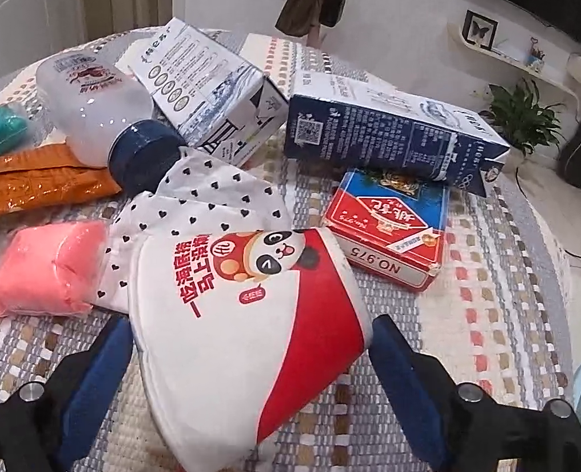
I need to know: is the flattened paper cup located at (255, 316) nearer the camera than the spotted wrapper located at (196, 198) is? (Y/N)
Y
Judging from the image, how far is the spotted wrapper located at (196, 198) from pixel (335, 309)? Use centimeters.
8.1
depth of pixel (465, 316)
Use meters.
0.156
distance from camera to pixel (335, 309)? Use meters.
0.105
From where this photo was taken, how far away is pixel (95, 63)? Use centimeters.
18.6
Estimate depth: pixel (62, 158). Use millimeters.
171
